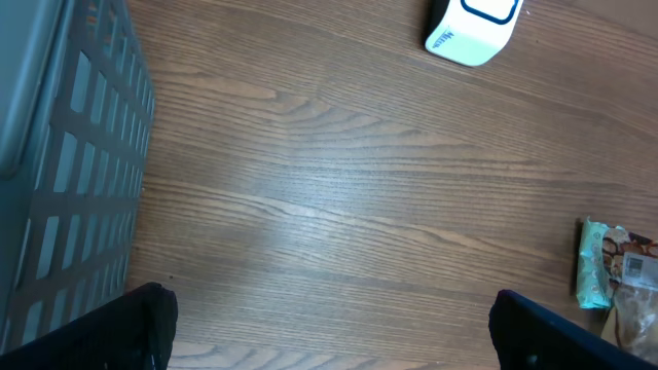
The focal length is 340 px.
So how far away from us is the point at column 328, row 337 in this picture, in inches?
14.9

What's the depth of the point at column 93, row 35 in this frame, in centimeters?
15.0

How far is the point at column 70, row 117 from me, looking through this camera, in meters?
0.139

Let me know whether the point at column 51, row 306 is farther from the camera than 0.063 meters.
Yep.

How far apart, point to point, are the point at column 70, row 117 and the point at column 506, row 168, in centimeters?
47.1

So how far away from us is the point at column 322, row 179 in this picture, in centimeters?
38.8

